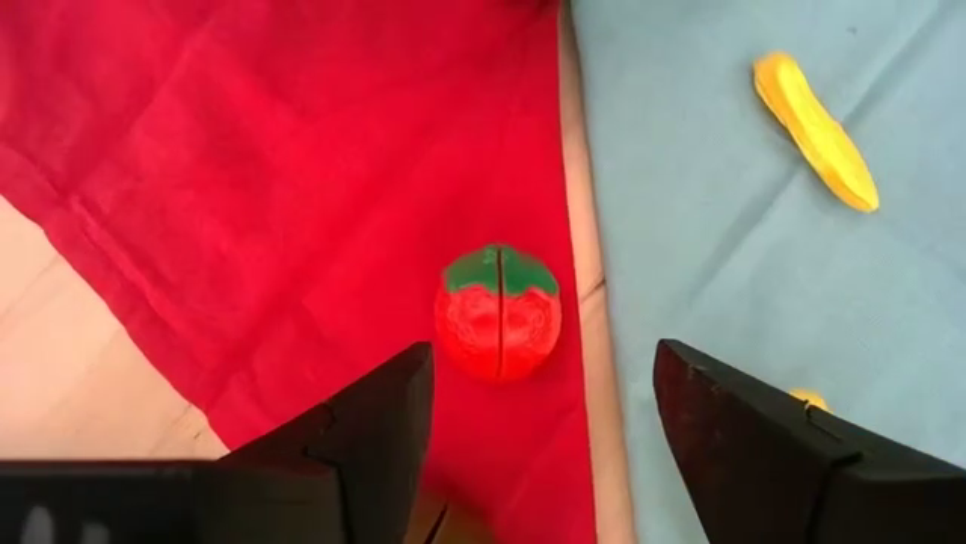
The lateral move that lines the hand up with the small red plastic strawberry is 0.7 cm to the left.
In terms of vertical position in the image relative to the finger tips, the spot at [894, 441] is further down.
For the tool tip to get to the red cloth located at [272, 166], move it 10.1 cm to the left, 2.9 cm up and 11.1 cm forward.
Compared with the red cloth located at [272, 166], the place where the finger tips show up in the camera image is lower.
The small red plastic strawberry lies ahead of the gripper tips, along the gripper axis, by 4.4 cm.
